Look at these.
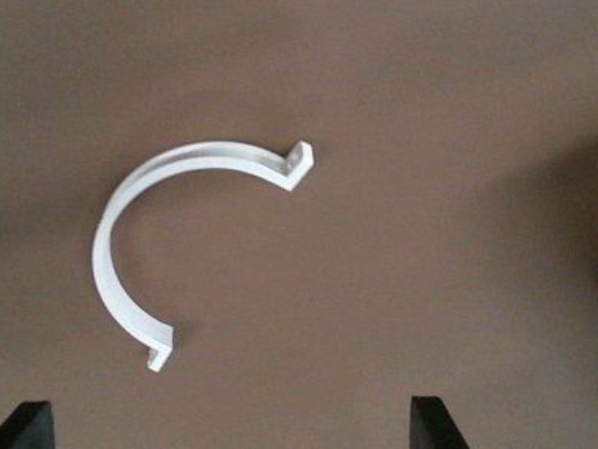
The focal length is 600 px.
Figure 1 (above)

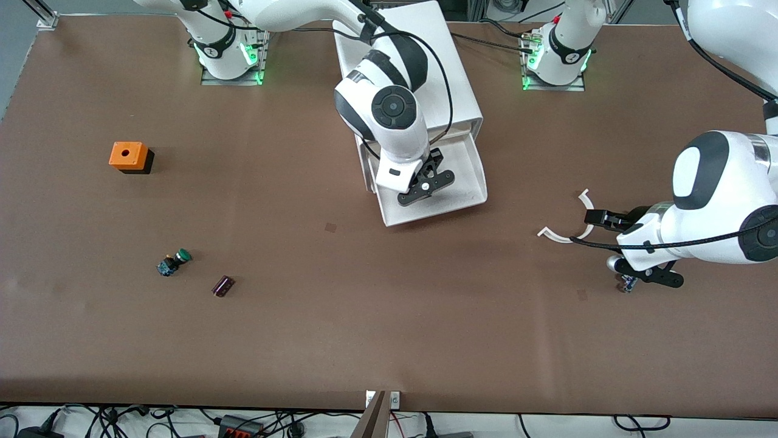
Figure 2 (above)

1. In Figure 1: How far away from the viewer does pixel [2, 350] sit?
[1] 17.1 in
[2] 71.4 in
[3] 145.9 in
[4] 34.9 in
1
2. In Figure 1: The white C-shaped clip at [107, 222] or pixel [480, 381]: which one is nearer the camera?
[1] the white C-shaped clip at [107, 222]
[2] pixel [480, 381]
1
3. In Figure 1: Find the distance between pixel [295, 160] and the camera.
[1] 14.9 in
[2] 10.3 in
1
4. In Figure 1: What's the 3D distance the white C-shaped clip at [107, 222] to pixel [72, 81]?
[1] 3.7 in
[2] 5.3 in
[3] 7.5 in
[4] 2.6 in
1
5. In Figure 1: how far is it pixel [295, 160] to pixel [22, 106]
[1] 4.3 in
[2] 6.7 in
2
